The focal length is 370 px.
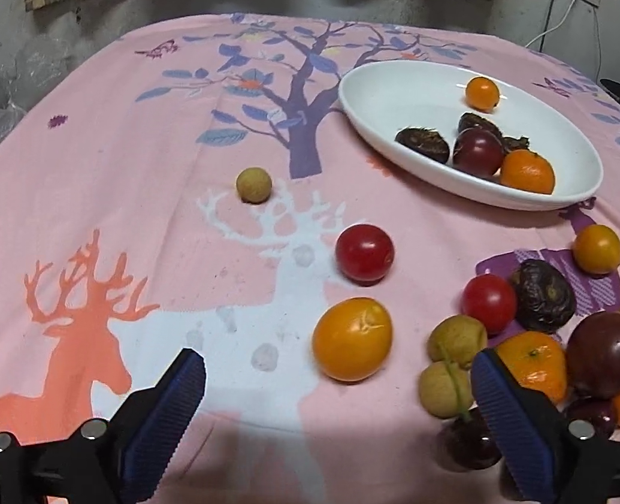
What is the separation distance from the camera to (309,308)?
188mm

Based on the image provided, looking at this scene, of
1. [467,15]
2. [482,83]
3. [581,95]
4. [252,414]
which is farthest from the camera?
[467,15]

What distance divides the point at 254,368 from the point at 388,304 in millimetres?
77

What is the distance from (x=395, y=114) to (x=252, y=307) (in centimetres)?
23.9

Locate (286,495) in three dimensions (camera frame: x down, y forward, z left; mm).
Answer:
(98, 125, 11)

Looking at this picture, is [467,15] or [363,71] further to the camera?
[467,15]

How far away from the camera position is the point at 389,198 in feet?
0.800

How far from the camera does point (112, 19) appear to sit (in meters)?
0.845

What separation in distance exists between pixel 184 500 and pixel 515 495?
14.2cm

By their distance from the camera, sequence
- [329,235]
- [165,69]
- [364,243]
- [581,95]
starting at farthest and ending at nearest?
[581,95], [165,69], [329,235], [364,243]

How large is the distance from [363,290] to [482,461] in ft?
0.355

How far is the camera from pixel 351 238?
191 mm

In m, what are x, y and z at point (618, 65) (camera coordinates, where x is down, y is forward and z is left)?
(-0.705, 0.869, -1.123)

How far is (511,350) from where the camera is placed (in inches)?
5.66

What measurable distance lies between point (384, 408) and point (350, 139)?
0.207 meters

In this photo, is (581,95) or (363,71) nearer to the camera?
(363,71)

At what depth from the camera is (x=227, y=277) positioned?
0.654 ft

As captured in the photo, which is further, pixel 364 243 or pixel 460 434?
pixel 364 243

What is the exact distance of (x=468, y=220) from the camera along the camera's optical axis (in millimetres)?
235

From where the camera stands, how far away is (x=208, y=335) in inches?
6.88

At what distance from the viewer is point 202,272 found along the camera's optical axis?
0.200m

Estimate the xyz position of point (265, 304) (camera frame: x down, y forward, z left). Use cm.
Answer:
(2.7, 18.9, 2.3)

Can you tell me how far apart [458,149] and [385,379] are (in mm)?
174
